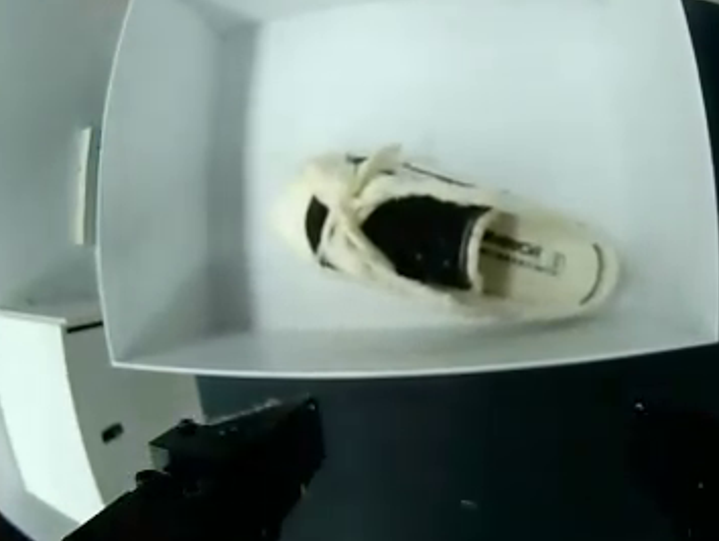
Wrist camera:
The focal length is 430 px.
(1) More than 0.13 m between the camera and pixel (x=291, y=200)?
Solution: yes
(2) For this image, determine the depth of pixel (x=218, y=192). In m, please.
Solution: 0.390 m
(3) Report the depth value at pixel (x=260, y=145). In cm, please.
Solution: 37.7 cm
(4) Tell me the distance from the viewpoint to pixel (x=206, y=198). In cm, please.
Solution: 39.0 cm
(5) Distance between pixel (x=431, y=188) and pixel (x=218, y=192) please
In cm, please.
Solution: 22.4 cm
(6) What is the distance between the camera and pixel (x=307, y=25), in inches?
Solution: 14.3 in
